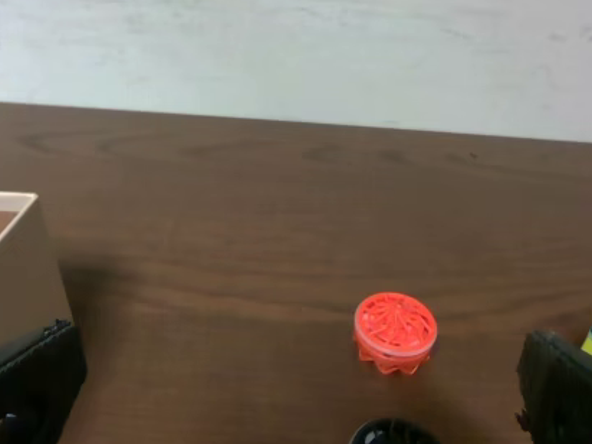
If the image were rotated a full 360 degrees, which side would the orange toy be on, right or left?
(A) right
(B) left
(A) right

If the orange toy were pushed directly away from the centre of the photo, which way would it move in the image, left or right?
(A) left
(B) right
(B) right

